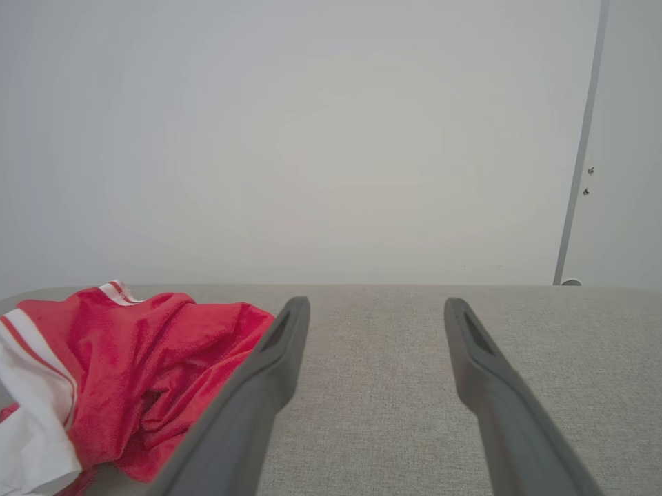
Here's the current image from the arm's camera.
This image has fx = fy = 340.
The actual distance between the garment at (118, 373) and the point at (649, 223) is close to 759 millimetres.
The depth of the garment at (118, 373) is 228 millimetres.
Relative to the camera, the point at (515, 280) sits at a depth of 592 millimetres.
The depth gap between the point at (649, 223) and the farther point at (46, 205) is 215 millimetres.
